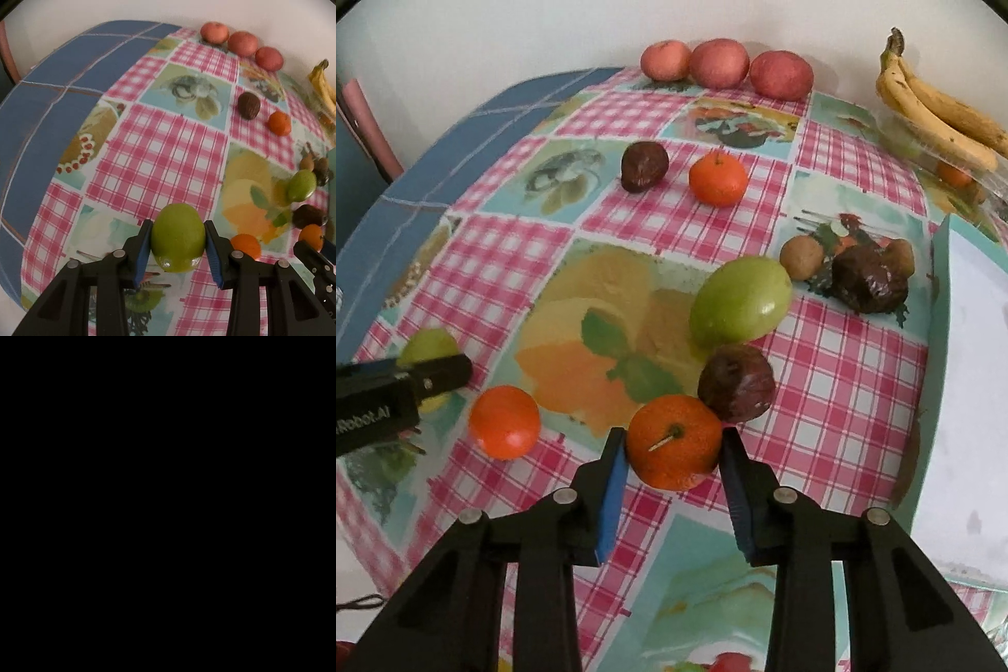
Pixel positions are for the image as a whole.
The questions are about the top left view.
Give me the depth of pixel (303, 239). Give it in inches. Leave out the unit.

4.2

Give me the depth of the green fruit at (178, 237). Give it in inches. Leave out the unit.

3.5

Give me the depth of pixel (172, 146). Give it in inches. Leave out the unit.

6.6

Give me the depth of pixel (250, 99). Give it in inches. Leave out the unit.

7.1

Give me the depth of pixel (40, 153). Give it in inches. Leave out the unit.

5.8

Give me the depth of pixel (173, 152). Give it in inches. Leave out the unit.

6.5

